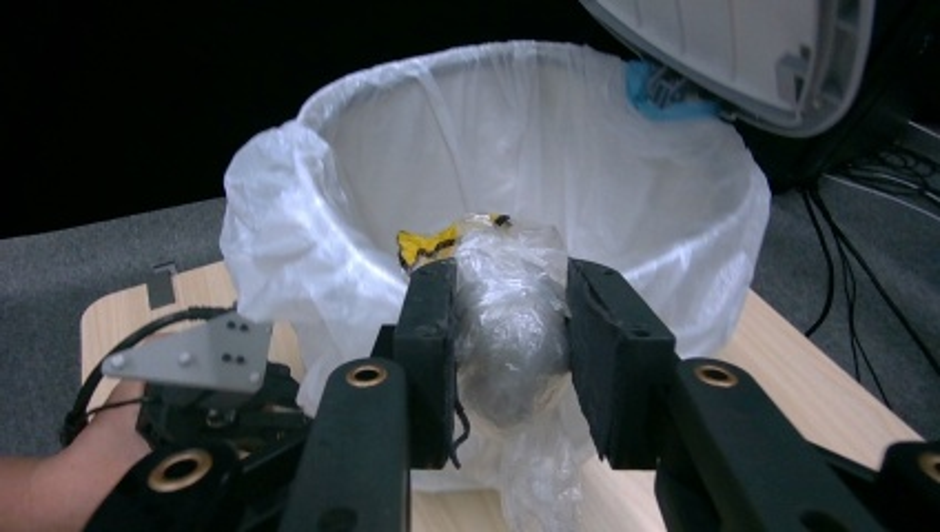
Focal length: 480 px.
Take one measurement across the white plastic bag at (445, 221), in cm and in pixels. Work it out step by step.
Real size ≈ 25.9 cm
Opposite edges: (224, 254), (761, 175)
Apparent size = √((761 − 224)² + (254 − 175)²) = 543 px
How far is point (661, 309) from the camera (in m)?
0.191
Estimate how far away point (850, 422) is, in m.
0.406
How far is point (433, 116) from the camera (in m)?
0.293
